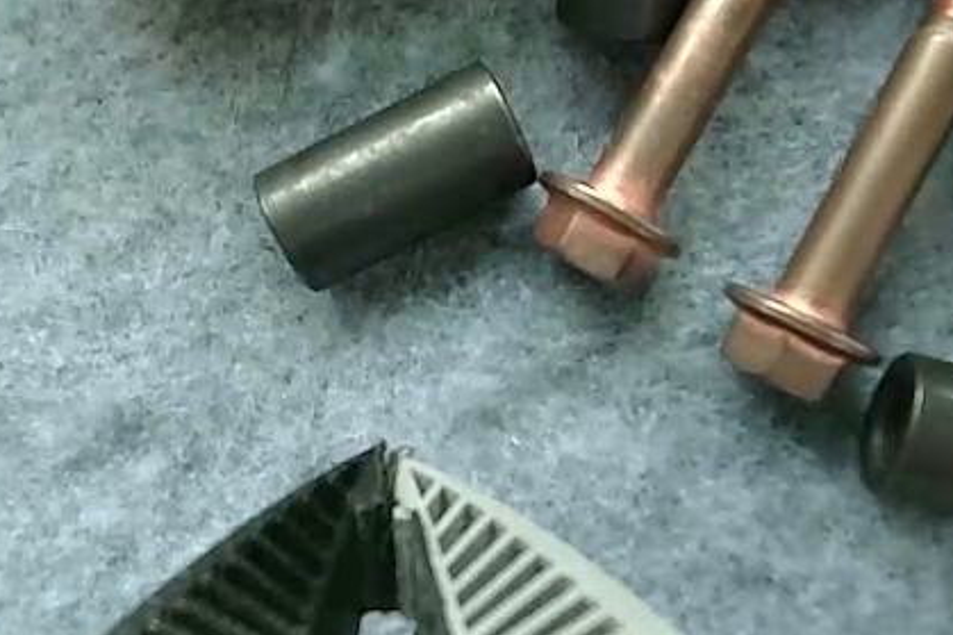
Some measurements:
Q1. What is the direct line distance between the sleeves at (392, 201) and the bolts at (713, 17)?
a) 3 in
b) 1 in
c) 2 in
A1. c)

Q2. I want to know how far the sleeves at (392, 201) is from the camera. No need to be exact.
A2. 5 in

